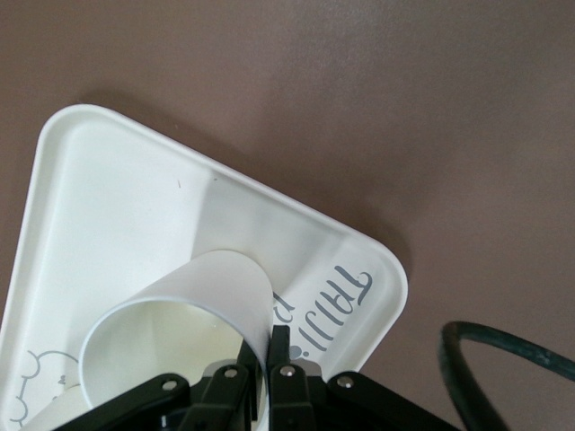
From this vantage point, how far off is pixel [432, 228]?
About 192 millimeters
From the camera, how far is pixel [30, 313]?
About 239 millimeters
Tell me how far into the scene pixel [99, 385] sits, measured from the camera.
About 141 millimeters
Q: distance between pixel [446, 139] and pixel [273, 413]?
About 151 millimeters
